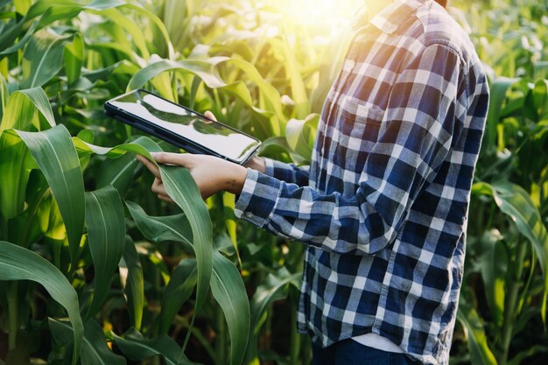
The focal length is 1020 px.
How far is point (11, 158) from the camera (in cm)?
164.2
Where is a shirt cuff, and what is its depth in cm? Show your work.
Position in the image: (257, 198)
Opposite edges: (250, 221), (264, 174)
Apparent size = sqrt((264 - 250)^2 + (221 - 174)^2) = 49 px
Actual size ≈ 7.5 cm
Distance = focal length * actual size / apparent size = 1020 * 7.5 / 49 = 156.1 cm
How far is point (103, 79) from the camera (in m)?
2.243
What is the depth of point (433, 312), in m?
1.632
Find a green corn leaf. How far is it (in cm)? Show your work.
Position in the image: (182, 199)
Opposite edges: (131, 143), (210, 279)
Apparent size = sqrt((210 - 131)^2 + (279 - 143)^2) = 157 px
Actual size ≈ 23.8 cm
Distance = focal length * actual size / apparent size = 1020 * 23.8 / 157 = 154.6 cm
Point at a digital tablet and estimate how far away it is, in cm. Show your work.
Position in the image: (181, 126)
Opposite edges: (109, 100), (255, 152)
Apparent size = sqrt((255 - 109)^2 + (152 - 100)^2) = 155 px
Actual size ≈ 25.6 cm
Distance = focal length * actual size / apparent size = 1020 * 25.6 / 155 = 168.5 cm
